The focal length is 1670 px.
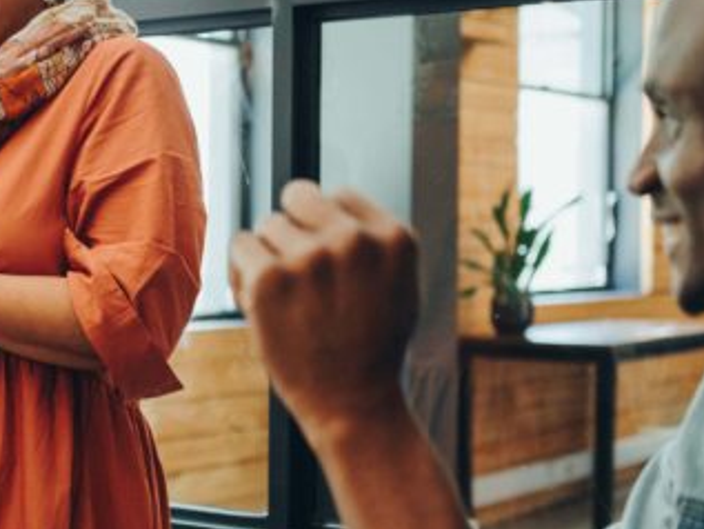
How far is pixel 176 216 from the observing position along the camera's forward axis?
1.89m

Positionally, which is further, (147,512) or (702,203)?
(147,512)

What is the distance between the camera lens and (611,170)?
275 centimetres

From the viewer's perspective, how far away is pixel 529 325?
9.16 ft

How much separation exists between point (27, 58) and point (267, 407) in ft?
3.08

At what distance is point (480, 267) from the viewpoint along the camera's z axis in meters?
2.79

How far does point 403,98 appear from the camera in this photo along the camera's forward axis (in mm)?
2738

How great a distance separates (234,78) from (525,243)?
58 cm

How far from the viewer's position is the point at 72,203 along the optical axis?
191cm

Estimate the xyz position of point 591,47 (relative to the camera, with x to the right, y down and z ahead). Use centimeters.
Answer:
(35, -32, 262)

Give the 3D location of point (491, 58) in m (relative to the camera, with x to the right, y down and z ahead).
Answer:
(0.21, -0.32, 2.71)

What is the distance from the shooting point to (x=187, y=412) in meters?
3.18

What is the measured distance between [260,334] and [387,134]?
6.24 ft

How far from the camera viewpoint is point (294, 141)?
2.71m

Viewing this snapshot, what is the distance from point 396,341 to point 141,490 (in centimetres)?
112

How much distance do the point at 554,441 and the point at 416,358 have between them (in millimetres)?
255

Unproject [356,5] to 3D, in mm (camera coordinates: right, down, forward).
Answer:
(2, -407, 2706)

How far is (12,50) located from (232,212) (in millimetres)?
1088

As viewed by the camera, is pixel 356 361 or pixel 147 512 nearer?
pixel 356 361

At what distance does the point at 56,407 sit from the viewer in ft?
6.22
